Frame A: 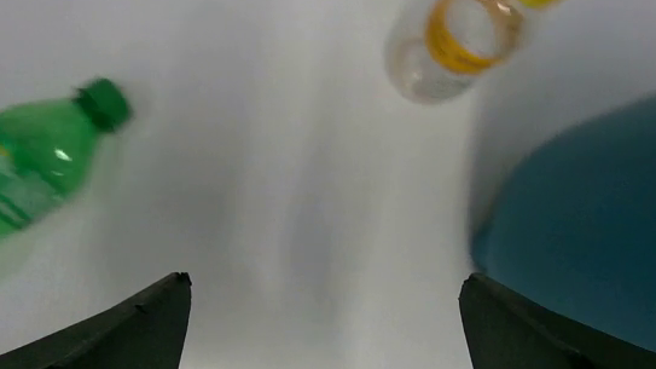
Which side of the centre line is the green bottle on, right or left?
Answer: Left.
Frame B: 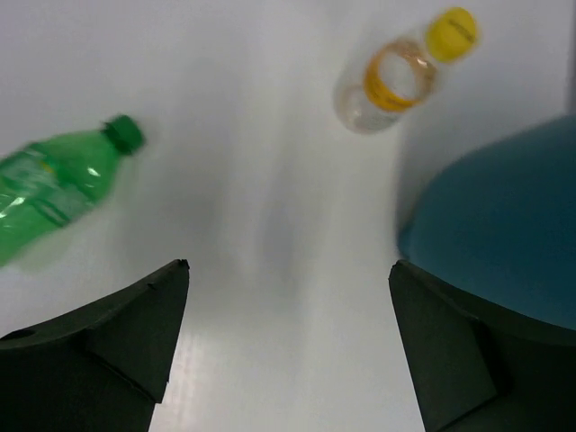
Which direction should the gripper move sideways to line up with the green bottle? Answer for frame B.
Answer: Left.
